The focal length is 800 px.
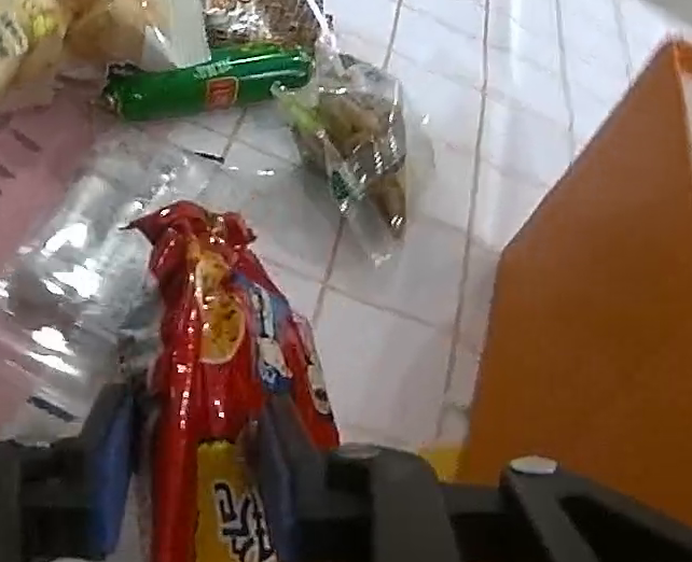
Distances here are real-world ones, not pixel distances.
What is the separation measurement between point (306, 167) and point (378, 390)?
0.298ft

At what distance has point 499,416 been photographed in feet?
0.779

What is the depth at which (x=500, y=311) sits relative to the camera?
0.930 ft

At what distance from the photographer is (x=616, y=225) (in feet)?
0.706

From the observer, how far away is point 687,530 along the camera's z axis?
7.9 centimetres

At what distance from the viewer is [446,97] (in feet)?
1.188

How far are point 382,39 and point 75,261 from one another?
20.3 centimetres

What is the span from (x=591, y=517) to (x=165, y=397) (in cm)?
7.4

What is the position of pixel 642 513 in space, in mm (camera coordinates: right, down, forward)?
(34, 26, 85)

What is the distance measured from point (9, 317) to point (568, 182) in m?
0.185

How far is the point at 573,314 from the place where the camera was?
0.721 ft

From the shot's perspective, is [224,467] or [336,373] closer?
[224,467]

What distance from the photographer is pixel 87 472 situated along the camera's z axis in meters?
0.092

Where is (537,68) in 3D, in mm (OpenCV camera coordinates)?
(103, -109, 409)

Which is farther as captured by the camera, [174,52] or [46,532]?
[174,52]

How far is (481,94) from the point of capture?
0.373 meters

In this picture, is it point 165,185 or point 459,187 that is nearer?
point 165,185

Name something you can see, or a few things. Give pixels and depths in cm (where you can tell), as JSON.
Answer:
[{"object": "red snack packet", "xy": [234, 343], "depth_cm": 14.1}, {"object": "green sausage-shaped stick", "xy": [205, 81]}]
